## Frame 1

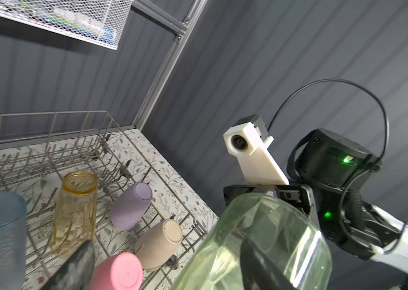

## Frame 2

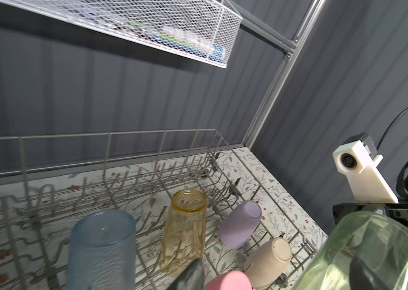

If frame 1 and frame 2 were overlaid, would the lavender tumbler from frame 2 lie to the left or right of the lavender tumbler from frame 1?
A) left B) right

B)

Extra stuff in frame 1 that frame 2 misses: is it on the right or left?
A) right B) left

A)

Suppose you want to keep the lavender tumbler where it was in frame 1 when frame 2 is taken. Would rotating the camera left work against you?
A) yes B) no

A)

